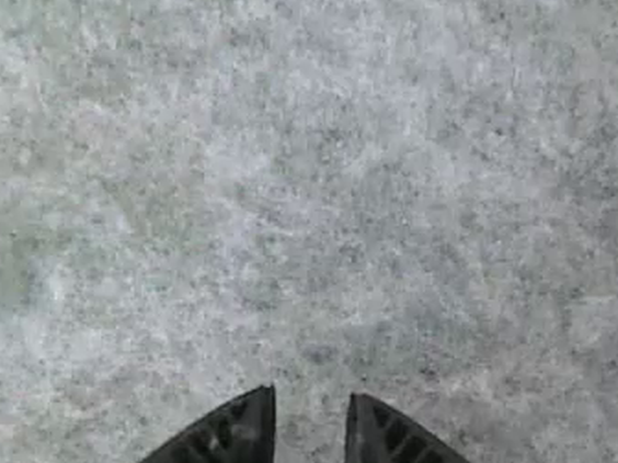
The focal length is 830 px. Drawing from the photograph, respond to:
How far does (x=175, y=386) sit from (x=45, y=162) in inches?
1.70

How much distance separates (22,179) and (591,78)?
9.9 centimetres

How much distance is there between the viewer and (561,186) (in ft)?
0.471

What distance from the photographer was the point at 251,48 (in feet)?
0.479

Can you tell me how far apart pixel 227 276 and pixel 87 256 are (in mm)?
23

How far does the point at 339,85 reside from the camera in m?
0.146

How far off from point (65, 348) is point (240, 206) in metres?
0.037

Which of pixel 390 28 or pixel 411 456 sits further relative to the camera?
pixel 390 28

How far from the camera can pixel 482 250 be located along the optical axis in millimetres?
142

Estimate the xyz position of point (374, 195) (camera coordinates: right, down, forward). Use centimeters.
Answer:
(1.1, -0.6, 14.3)

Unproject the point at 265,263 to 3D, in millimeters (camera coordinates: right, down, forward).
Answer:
(-7, 5, 140)

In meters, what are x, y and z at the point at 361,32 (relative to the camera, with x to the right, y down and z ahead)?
(0.009, -0.035, 0.147)

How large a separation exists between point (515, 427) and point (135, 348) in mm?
65

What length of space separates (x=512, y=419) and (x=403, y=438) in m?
0.028

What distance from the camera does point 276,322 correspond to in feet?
0.455

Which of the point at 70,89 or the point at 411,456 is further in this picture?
the point at 70,89

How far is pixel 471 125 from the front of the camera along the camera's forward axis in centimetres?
14.5

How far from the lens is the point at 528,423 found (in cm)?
13.7

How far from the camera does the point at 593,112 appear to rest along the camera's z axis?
0.146 m

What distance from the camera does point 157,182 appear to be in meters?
0.142

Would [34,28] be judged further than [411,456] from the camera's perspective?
Yes
